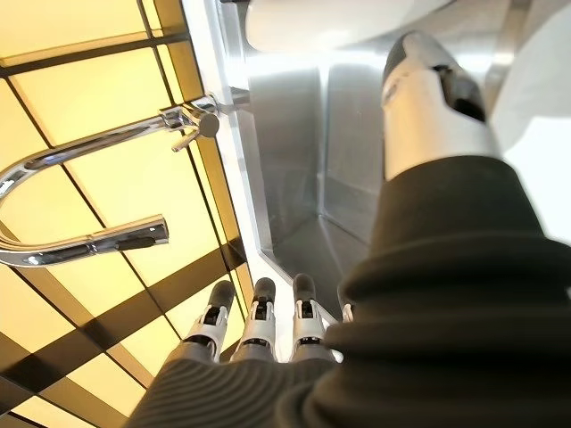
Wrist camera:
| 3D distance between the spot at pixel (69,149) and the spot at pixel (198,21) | 0.281 m |
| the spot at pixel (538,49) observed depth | 0.169 m |
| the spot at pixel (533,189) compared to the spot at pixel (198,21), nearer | The spot at pixel (533,189) |
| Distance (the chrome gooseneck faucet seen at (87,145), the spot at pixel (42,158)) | 0.055 m |
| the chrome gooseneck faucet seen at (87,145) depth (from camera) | 0.384 m |
